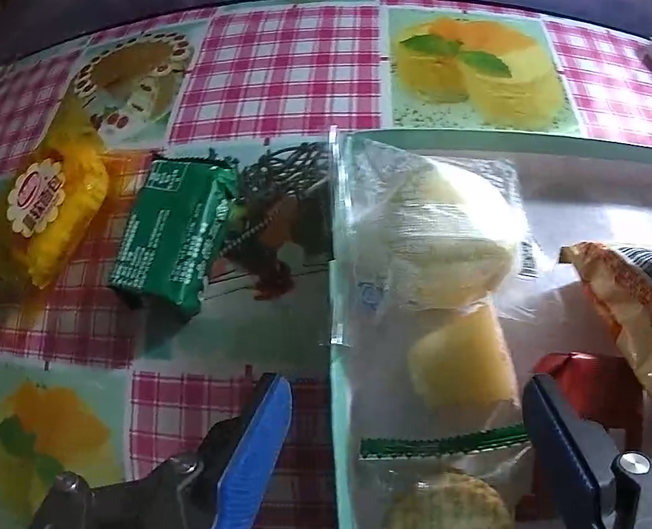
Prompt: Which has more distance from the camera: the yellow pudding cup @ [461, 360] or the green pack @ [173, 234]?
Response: green pack

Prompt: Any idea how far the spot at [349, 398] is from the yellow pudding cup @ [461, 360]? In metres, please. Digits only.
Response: 0.05

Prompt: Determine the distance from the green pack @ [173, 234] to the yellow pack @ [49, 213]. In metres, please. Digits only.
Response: 0.08

